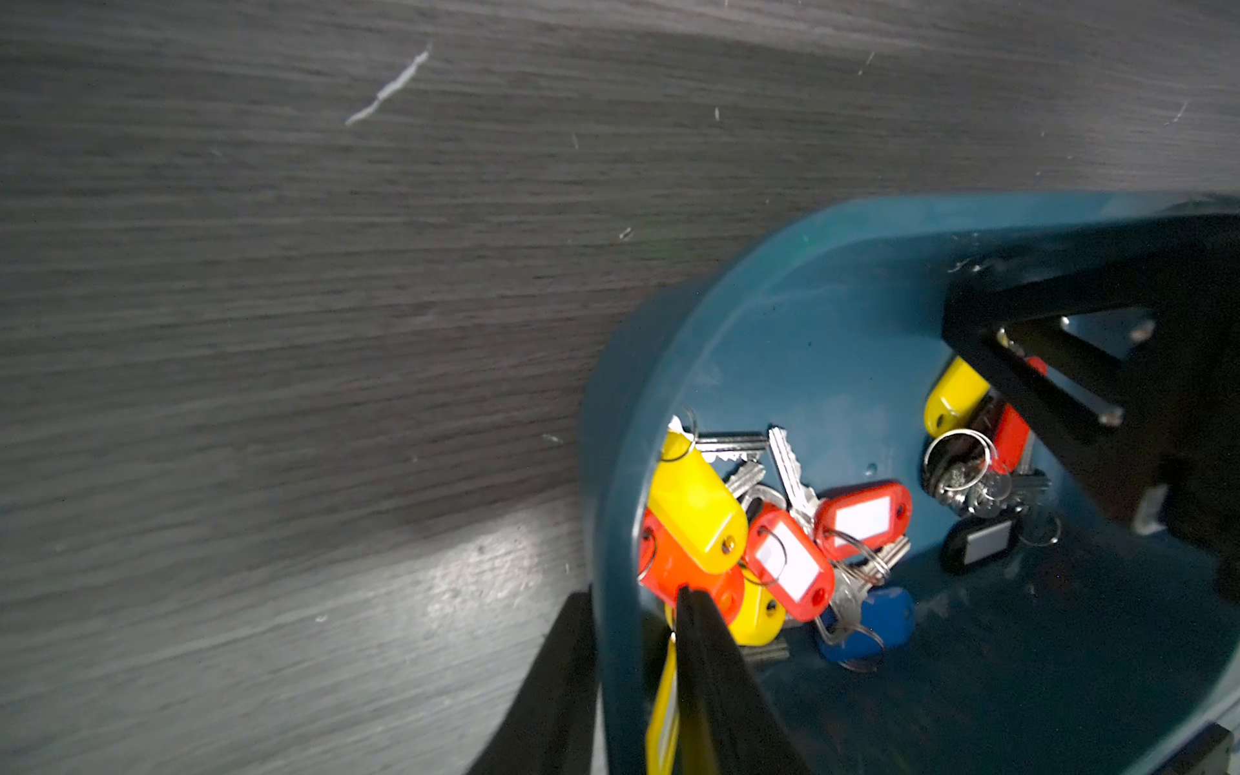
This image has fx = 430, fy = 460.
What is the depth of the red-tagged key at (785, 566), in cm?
13.4
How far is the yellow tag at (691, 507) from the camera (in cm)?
11.6
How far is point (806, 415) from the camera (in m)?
0.141
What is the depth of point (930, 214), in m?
0.072
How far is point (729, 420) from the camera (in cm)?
13.1
